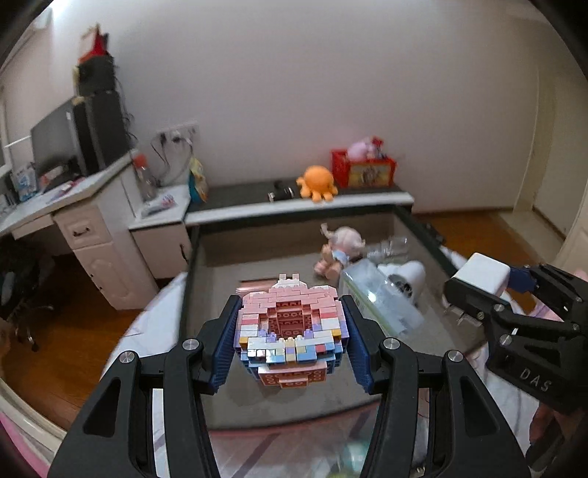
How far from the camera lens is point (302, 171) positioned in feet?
4.222

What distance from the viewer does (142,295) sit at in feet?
3.150

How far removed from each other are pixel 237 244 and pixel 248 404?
19.2 centimetres

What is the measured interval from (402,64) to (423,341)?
4.922 feet

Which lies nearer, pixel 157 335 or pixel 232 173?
pixel 157 335

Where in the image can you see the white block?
(485,274)

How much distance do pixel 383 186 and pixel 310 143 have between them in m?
0.483

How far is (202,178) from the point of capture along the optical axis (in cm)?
106.8

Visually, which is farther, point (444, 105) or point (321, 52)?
point (444, 105)

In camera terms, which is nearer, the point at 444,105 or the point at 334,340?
the point at 334,340

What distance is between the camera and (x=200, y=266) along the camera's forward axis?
0.815ft

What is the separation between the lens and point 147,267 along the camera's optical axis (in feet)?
3.403

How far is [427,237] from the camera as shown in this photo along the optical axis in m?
0.242

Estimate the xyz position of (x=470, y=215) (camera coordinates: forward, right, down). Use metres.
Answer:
(1.751, 1.866, -0.270)

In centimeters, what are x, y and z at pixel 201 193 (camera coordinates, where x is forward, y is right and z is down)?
(107.6, -44.2, -24.8)

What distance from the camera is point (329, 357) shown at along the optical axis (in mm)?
80

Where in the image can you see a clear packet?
(379, 303)

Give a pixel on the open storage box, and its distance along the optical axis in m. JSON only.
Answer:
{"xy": [191, 279], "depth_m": 0.211}

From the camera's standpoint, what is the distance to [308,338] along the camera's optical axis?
8.5 centimetres

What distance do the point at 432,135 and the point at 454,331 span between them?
1601 mm
